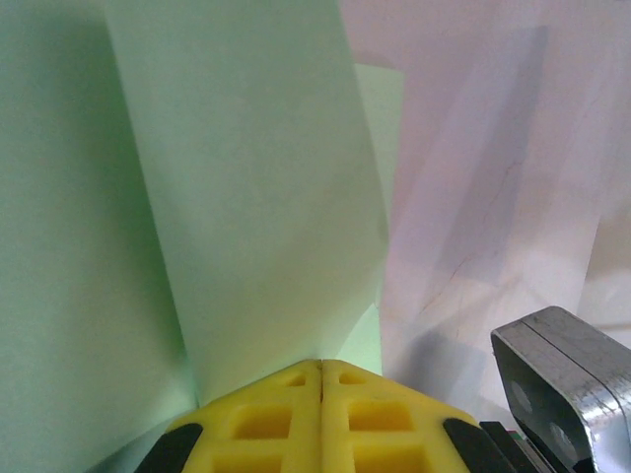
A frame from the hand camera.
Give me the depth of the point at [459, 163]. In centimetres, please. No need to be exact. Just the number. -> 13
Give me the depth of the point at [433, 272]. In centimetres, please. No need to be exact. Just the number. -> 14
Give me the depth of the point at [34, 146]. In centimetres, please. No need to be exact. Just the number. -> 4
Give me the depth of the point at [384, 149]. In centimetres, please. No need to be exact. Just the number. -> 9
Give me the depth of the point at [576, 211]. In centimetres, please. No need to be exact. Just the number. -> 34
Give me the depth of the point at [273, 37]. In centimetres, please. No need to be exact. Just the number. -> 6
